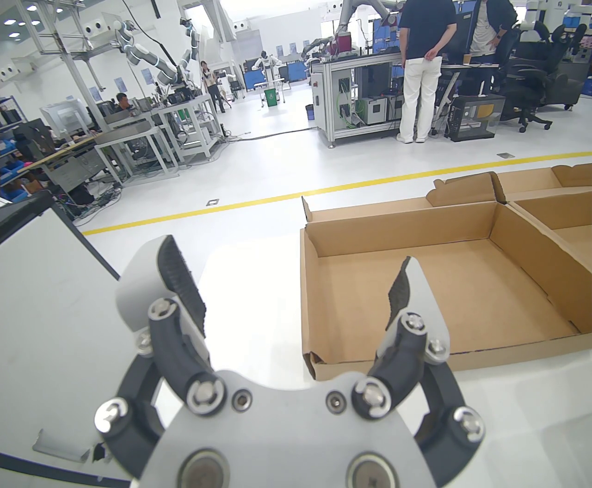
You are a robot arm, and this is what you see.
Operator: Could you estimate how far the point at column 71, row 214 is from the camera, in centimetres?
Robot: 277.6
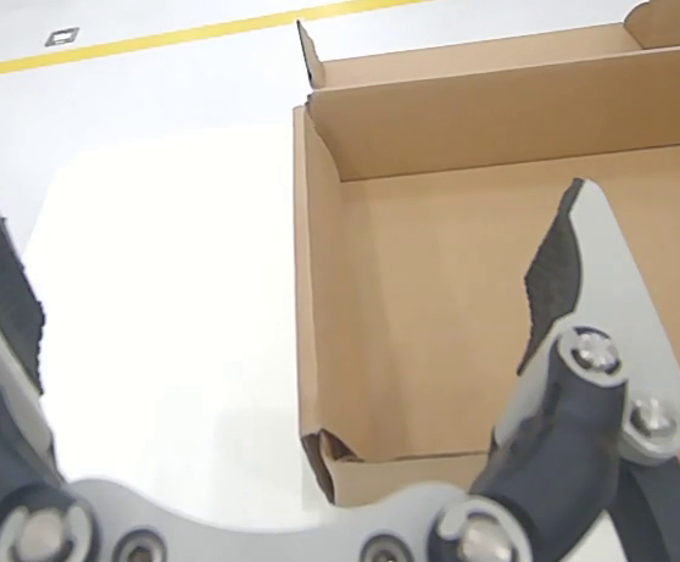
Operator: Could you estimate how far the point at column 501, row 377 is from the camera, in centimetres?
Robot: 30.5
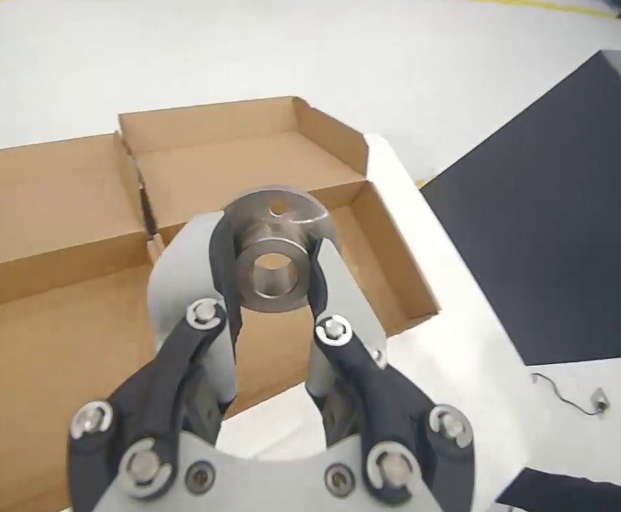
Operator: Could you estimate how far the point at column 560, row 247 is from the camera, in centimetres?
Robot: 101.9
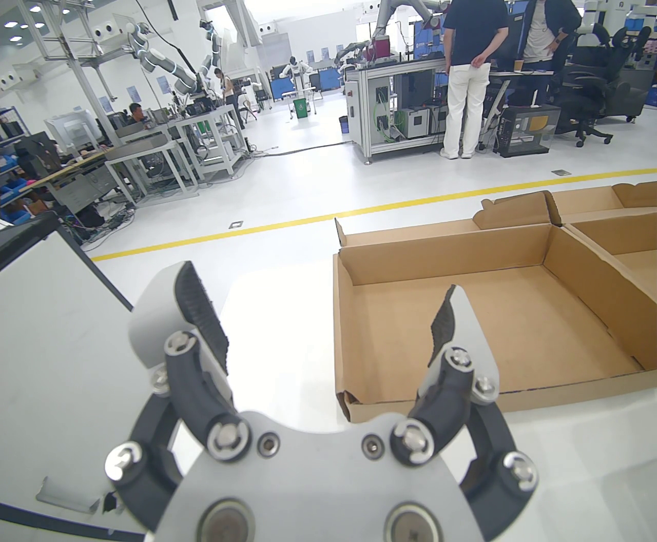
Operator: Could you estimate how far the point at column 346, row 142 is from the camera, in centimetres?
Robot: 361.7
